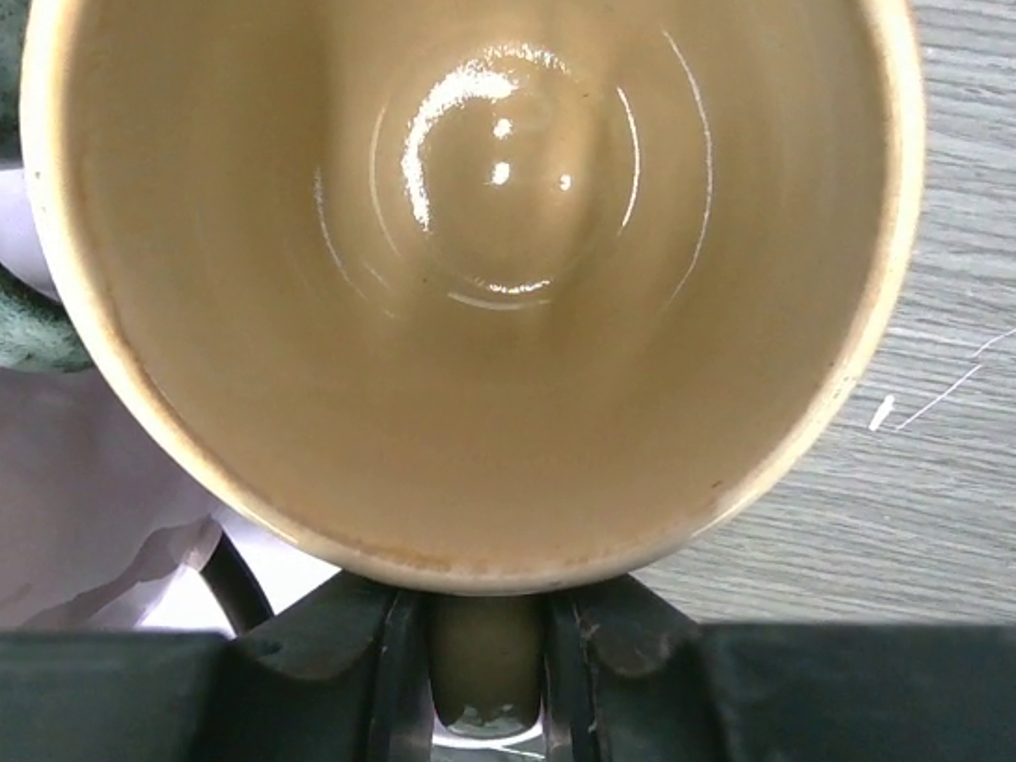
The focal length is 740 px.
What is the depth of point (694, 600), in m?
0.183
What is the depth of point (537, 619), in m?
0.101
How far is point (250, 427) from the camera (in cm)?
9.0
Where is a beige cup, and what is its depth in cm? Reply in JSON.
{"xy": [491, 276], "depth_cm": 14.2}
